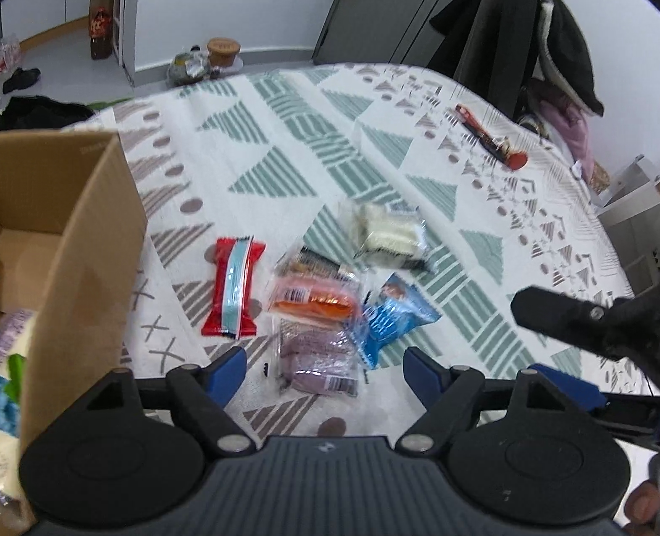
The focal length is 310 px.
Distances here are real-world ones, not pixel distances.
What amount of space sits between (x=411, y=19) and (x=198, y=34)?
816 mm

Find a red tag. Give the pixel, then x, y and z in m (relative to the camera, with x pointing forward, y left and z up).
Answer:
(516,160), at (0.413, -0.296, 0.172)

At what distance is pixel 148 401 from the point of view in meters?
0.080

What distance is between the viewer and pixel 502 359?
0.739ft

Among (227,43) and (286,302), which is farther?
(227,43)

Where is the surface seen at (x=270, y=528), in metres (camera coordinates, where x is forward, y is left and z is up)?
(0.036, 0.009, -0.042)

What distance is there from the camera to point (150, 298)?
17.1 cm

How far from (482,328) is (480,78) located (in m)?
0.597

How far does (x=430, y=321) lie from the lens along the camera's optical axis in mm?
193

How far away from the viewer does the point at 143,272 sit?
17.8cm

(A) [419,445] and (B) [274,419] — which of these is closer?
(A) [419,445]

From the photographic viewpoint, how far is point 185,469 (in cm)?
4.7

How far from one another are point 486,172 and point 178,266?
387mm

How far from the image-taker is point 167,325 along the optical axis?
0.167 m

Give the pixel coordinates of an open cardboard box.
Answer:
[78, 248]

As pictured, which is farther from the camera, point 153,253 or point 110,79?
point 110,79

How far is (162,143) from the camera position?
0.234 metres

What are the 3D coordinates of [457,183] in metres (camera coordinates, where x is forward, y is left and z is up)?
(0.333, -0.147, 0.099)

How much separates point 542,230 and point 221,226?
0.399 m
